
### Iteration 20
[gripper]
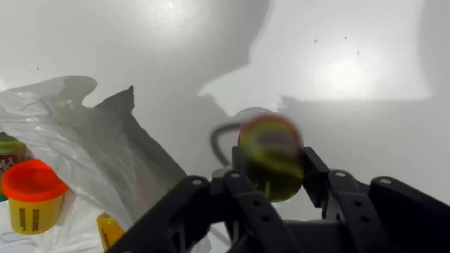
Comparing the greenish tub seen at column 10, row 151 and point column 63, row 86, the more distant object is the greenish tub seen at column 10, row 151.
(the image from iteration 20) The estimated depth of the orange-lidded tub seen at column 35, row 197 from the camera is 9 in.

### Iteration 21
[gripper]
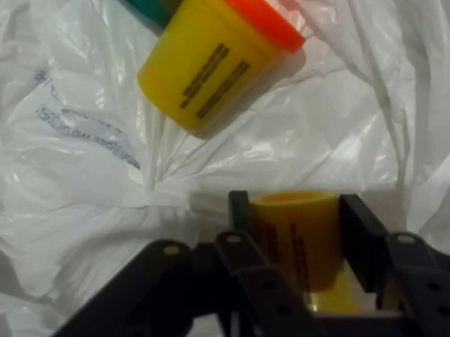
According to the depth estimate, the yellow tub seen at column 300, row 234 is 6 in from the camera.
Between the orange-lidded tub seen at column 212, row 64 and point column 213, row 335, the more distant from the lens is point column 213, row 335.
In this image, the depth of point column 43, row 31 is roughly 7 in.

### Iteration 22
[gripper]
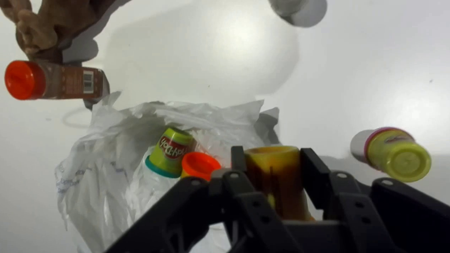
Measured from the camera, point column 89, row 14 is 14 in away.
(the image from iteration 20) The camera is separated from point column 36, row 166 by 10 in.

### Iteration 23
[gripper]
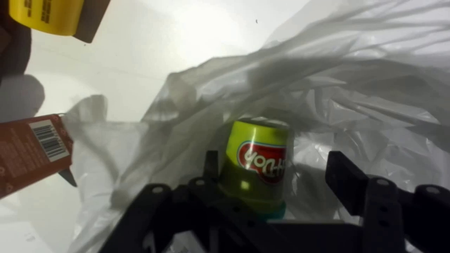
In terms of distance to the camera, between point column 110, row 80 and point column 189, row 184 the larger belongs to point column 110, row 80.
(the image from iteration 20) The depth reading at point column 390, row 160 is 9 in.
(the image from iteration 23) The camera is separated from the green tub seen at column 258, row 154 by 6 in.
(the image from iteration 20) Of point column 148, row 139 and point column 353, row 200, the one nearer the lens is point column 353, row 200.
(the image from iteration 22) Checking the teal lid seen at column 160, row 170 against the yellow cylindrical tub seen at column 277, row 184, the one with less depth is the yellow cylindrical tub.
